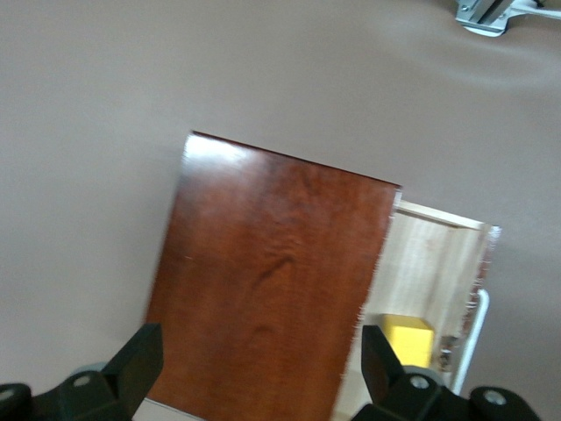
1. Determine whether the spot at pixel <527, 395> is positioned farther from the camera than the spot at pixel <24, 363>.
No.
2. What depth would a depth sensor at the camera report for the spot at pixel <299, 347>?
0.399m.
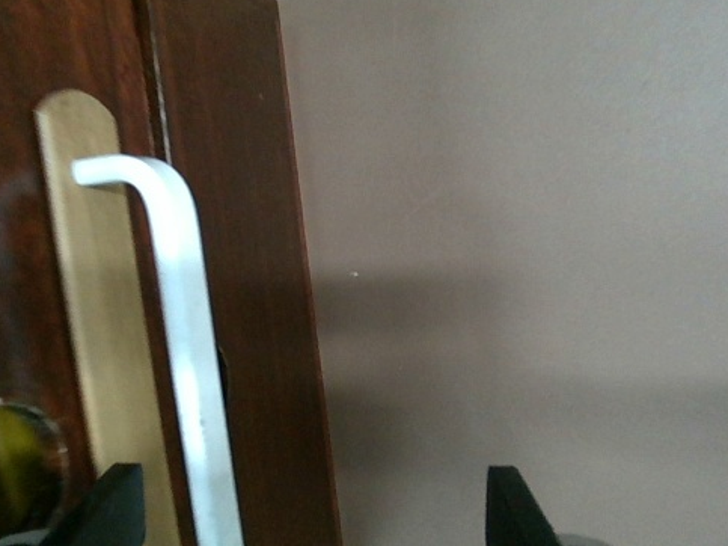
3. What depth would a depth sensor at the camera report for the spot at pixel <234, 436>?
0.240m.
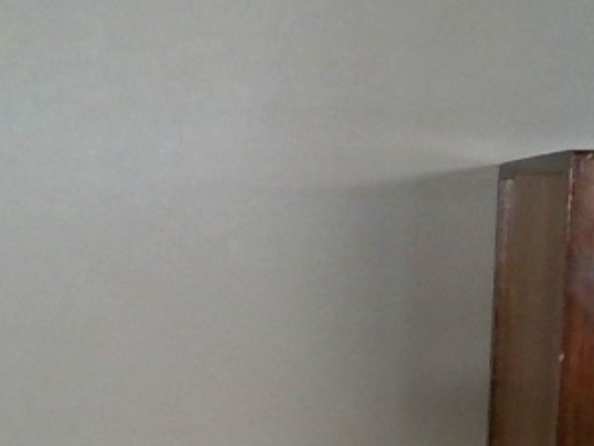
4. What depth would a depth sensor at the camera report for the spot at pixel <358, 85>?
0.634m.
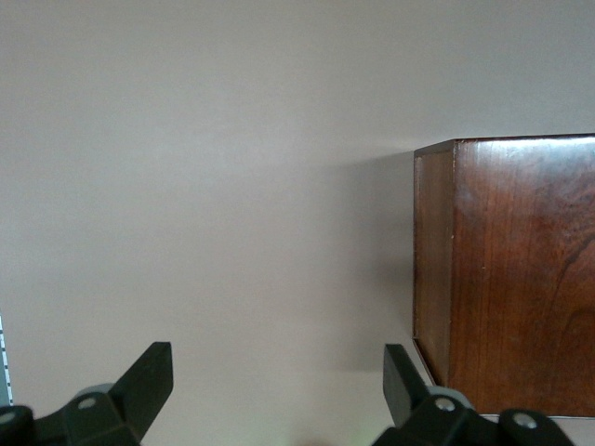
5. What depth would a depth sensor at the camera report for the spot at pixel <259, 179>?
0.650m.
